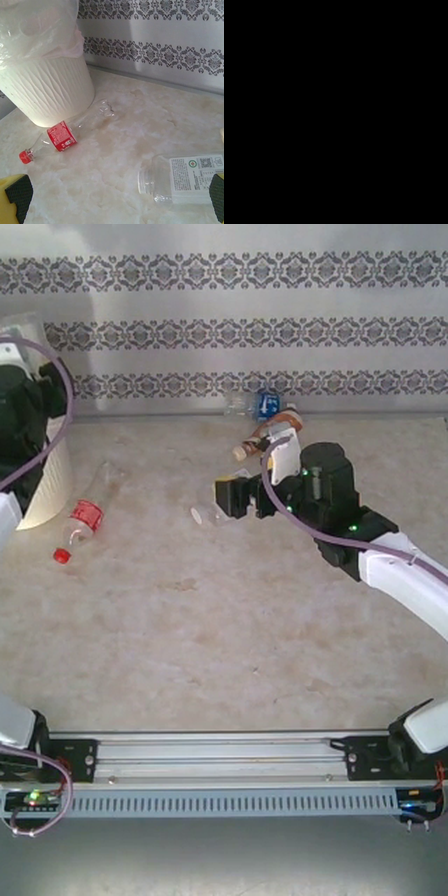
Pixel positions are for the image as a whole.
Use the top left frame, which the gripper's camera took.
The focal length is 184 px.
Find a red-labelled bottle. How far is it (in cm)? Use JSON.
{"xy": [60, 136], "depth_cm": 41.3}
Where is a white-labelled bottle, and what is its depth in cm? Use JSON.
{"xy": [190, 179], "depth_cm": 28.4}
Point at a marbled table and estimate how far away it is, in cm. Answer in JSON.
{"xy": [111, 159], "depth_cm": 40.3}
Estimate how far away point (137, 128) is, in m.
0.447
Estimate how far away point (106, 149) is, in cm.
42.5
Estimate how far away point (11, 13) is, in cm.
30.8
